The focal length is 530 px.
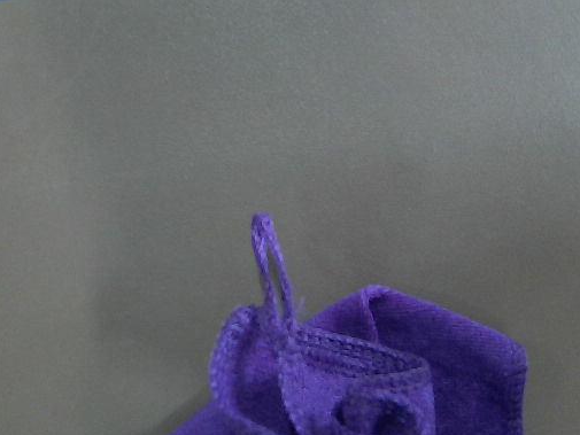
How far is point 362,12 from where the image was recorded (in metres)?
0.238

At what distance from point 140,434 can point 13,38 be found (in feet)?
0.620

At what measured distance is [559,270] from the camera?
9.19 inches

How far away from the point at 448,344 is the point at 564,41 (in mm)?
145

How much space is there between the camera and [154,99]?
242 mm

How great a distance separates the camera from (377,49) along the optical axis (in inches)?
9.37

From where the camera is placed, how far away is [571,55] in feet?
0.769

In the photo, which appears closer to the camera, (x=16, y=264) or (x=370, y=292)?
(x=370, y=292)

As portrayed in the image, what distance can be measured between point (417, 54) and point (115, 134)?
14.1 centimetres

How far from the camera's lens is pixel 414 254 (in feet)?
0.775

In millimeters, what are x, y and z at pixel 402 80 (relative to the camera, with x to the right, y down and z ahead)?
(51, -61, 237)

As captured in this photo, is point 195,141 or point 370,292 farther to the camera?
point 195,141

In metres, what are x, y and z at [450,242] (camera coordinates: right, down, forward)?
(0.072, 0.011, 0.236)

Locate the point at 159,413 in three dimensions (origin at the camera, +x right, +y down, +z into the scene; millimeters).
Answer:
(-59, 88, 241)

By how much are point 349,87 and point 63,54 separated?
0.131 meters

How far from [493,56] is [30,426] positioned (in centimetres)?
26.7

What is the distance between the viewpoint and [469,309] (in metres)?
0.235

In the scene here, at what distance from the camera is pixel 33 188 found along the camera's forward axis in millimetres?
245

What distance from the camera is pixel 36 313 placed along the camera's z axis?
244 millimetres

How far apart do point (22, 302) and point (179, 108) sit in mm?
113

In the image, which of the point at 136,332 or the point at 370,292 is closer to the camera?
the point at 370,292
